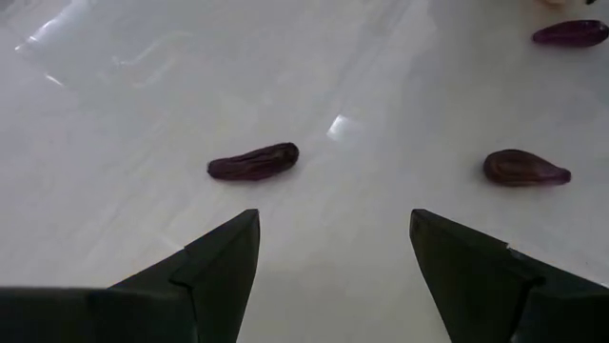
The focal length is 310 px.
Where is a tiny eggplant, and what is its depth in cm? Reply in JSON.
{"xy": [515, 168], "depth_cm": 20.3}
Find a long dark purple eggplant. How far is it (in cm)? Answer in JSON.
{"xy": [254, 166], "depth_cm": 19.2}
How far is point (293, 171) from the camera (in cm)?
20.9
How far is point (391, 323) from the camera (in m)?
0.180
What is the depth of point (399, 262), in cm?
19.3
